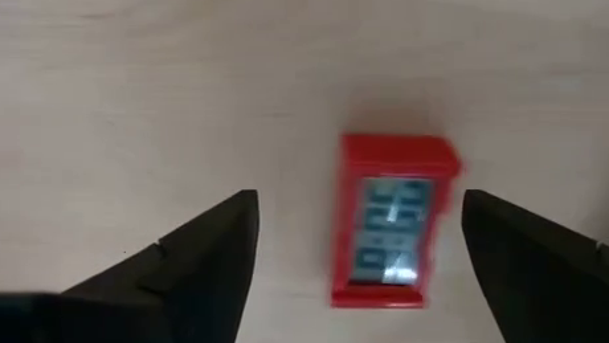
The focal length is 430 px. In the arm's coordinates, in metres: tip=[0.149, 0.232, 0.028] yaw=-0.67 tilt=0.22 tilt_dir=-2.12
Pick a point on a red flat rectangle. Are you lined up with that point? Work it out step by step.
Red flat rectangle: at (395, 219)
Spot straight below the gripper: (353, 162)
Error right in the image: about 0.014 m
Error up in the image: about -0.021 m
Image right, in the arm's axes = (cos(yaw), sin(yaw)) = (cos(-0.67), sin(-0.67)) = (0.784, -0.621)
Image up, in the arm's axes = (-sin(yaw), cos(yaw)) = (0.621, 0.784)
Move = error right * image right + error up * image up = 0.014 * (0.784, -0.621) + (-0.021) * (0.621, 0.784) = (-0.002, -0.025) m
Goal = tip + move = (0.149, 0.232) + (-0.002, -0.025) = (0.147, 0.207) m
Length of the move = sqrt((-0.002)^2 + (-0.025)^2) = 0.025 m
Lined up (within 0.02 m)? 0.025 >= 0.02, so no
